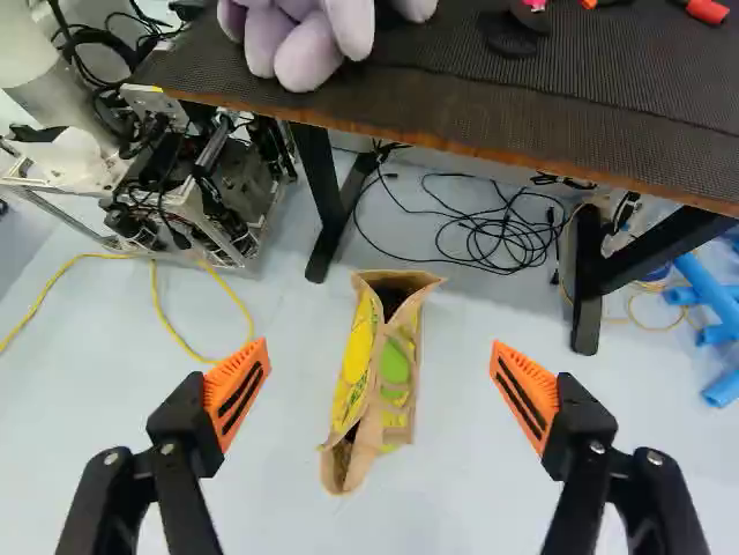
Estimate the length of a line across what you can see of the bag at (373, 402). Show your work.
Real size ≈ 42.4 cm
Opposite edges: (358, 485), (398, 271)
Size in the image = √((398 − 358)² + (485 − 271)²) = 218 px
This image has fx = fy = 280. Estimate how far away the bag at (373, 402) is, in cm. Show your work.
Distance from the camera = focal length × real size / size in the image = 280 × 42.4 / 218 = 54.5 cm
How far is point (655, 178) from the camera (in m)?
0.292
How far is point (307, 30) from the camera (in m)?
0.293
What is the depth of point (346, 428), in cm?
51.2
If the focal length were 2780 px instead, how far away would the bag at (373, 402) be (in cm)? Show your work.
Distance from the camera = focal length × real size / size in the image = 2780 × 42.4 / 218 = 540.7 cm
